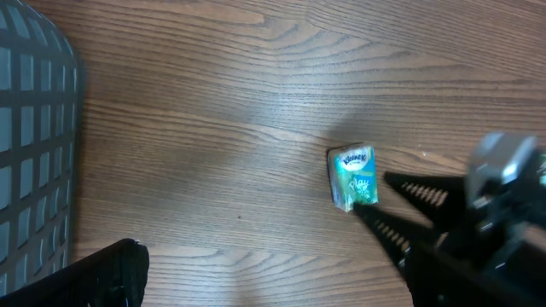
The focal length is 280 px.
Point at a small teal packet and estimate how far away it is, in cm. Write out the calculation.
Position in the image: (351, 159)
Opposite edges: (330, 180), (375, 175)
Apparent span = √((375 - 330)² + (180 - 175)²) = 45 px
Actual span ≈ 5.3 cm
Depth = focal length × actual span / apparent span = 280 × 5.3 / 45 = 33.0 cm
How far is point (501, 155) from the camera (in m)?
0.167
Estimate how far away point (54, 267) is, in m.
0.264
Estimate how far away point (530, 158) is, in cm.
16.1
